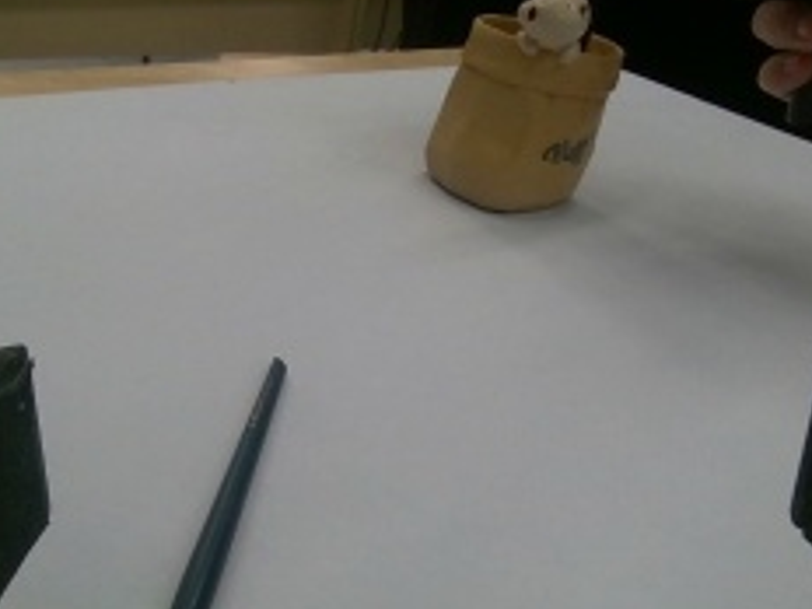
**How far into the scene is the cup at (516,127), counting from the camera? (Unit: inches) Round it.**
~14 in

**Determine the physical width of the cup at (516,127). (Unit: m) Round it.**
~0.07 m

